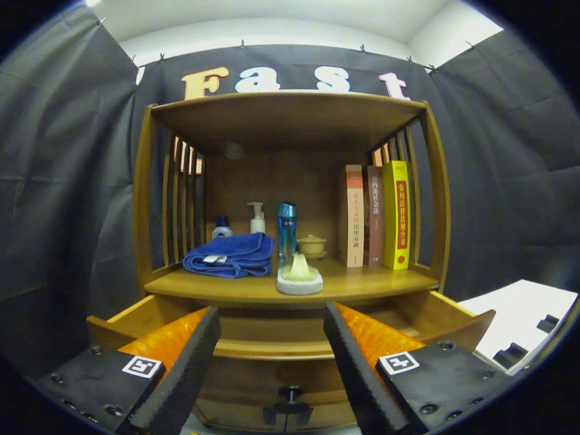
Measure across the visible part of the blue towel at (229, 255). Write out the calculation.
Physical size ~ 19.7 cm
Edges: (183, 258), (271, 254)
Apparent size = sqrt((271 - 183)**2 + (258 - 254)**2) = 88 px
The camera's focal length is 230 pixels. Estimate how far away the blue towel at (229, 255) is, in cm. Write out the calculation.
Depth = focal length * physical size / apparent size = 230 * 19.7 / 88 = 51.5 cm
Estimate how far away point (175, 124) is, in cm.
46.1
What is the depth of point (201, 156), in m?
0.708
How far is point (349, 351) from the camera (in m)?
0.083
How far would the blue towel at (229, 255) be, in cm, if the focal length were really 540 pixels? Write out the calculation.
Depth = focal length * physical size / apparent size = 540 * 19.7 / 88 = 120.9 cm
